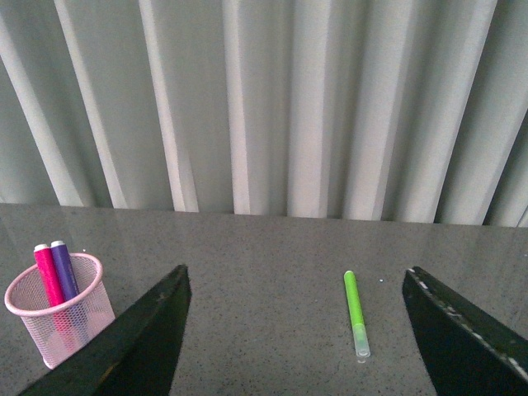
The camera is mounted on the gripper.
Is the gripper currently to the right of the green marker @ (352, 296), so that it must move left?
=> no
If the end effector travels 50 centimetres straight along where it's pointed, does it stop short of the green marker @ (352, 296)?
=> no
